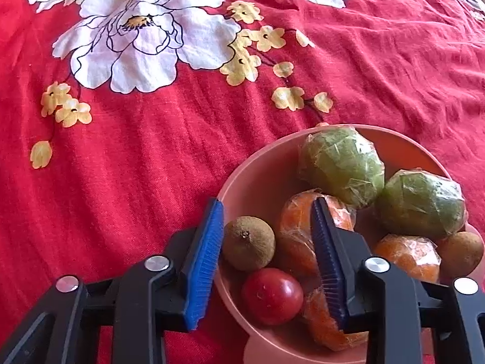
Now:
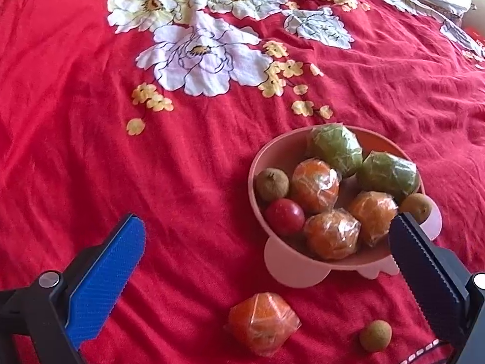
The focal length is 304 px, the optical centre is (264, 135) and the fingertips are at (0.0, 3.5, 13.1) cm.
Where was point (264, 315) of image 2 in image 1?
out of view
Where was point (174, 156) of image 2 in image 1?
[91, 205]
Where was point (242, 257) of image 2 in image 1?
[210, 361]
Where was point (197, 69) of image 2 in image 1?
[130, 50]
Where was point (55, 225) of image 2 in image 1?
out of view
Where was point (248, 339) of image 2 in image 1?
out of view
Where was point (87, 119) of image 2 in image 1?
out of view
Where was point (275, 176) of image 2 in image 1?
[252, 235]
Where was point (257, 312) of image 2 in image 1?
out of view
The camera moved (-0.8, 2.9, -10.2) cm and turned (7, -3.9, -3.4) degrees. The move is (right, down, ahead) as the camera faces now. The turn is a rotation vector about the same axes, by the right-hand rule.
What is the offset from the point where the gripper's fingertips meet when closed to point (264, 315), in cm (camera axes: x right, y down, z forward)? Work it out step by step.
Match in image 1: out of view, so can't triangulate
Depth: about 15.5 cm
Right of the camera: about 0.0 cm
Down from the camera: about 10.5 cm
From the fingertips = (right, down, depth) - fingertips = (0.0, 10.5, 15.5) - (0.0, 3.5, 13.1) = (0.0, 7.0, 2.4) cm
Would the fingertips close on that exact spot? no
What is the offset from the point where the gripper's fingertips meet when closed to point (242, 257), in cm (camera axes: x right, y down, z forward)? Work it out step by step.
Match in image 1: (210, 361)
Lens distortion: too large to triangulate
Depth: about 19.8 cm
Right of the camera: about -1.6 cm
Down from the camera: about 8.5 cm
From the fingertips = (right, down, depth) - fingertips = (-1.6, 8.5, 19.8) - (0.0, 3.5, 13.1) = (-1.6, 5.0, 6.7) cm
Would the fingertips close on that exact spot? no
